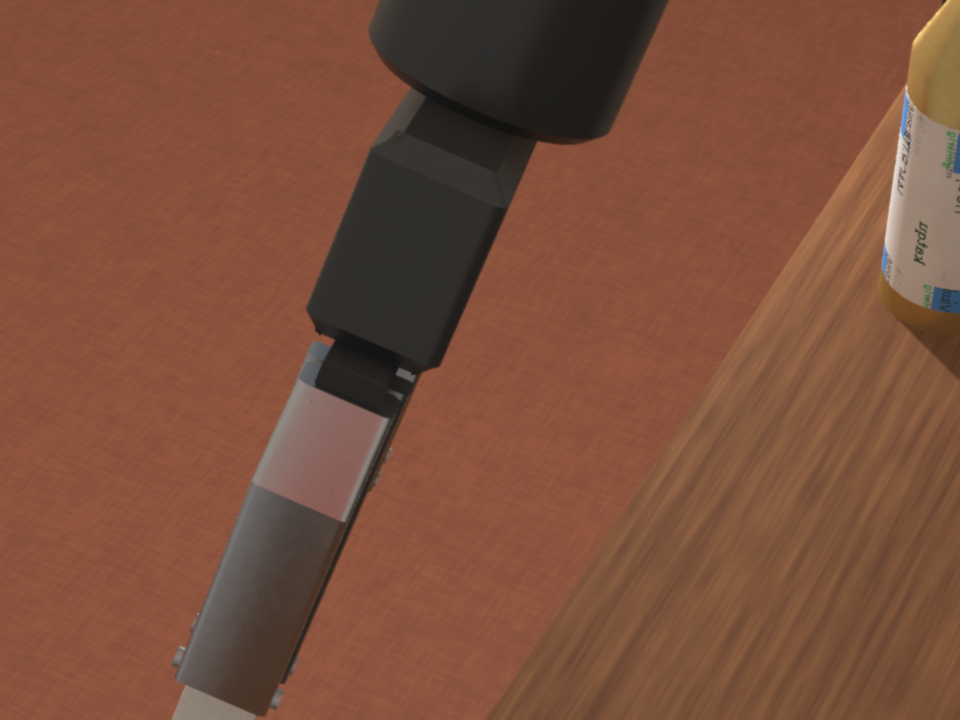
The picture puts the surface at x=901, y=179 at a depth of 1.122 m.
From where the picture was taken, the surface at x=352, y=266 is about 0.453 m away.
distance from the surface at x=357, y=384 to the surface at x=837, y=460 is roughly 0.663 m
